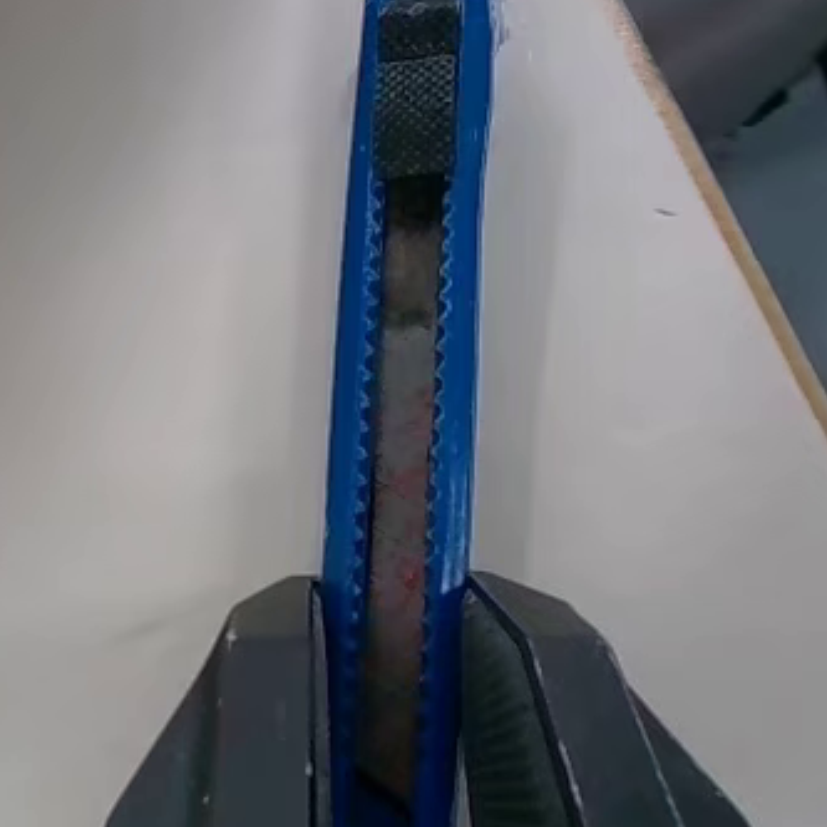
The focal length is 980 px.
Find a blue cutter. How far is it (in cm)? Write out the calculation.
Pixel: (406, 443)
Edges: (328, 453), (472, 462)
Span in pixels = √((472 − 328)² + (462 − 453)²) = 144 px
Actual span ≈ 1.4 cm
Depth = focal length × actual span ÷ span in pixels = 980 × 1.4 ÷ 144 = 9.5 cm
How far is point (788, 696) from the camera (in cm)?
9.2
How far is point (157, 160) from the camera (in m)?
0.118
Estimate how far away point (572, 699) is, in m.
0.073
